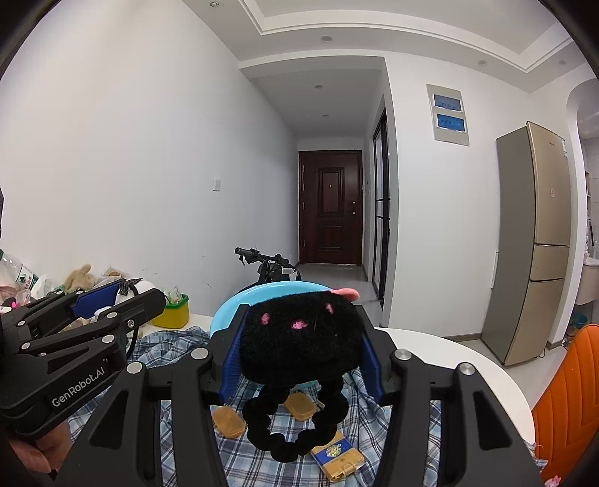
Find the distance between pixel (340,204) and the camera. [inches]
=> ~165.8 in.
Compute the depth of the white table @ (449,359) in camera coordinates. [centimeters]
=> ~44.6 cm.
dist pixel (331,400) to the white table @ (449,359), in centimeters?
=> ~55.2 cm.
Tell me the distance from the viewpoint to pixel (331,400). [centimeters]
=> ~9.3 cm.
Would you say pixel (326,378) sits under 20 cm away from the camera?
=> Yes.
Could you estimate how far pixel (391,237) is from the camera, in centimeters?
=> ~174.1 cm.
